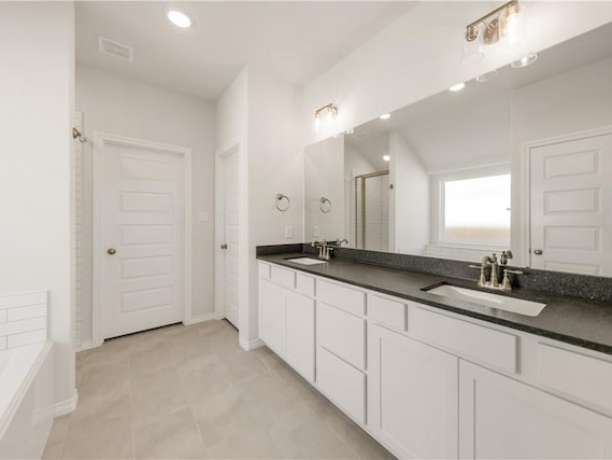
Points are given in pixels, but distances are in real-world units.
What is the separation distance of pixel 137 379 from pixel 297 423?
1335 mm

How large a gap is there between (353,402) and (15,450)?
152 cm

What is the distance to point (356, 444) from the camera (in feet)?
4.69

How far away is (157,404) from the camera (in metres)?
1.78

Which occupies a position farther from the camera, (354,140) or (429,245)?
(354,140)

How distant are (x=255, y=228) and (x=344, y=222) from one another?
86cm

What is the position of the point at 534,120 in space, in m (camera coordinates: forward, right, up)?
(1.27, 1.14, 0.55)

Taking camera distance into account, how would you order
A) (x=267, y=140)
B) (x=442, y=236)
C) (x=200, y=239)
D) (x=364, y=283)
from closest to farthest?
(x=364, y=283) < (x=442, y=236) < (x=267, y=140) < (x=200, y=239)

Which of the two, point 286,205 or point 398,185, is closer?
point 398,185

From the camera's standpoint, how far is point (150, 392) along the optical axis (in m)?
1.90

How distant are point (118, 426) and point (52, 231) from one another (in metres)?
1.27

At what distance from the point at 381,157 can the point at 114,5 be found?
218 cm

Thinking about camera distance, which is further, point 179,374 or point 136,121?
point 136,121

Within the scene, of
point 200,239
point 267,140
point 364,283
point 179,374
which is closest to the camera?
point 364,283

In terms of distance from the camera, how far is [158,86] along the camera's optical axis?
2.92 meters

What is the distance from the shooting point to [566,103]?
1165 millimetres

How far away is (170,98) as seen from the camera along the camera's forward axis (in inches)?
118

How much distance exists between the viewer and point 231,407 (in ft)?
5.67

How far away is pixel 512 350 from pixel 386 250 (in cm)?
116

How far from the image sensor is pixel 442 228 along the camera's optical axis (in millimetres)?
1665

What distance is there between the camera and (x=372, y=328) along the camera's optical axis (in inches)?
53.9

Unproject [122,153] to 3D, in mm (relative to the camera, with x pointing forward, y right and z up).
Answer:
(2780, -1920, 801)

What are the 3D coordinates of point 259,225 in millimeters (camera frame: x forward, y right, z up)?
(2570, -449, 44)
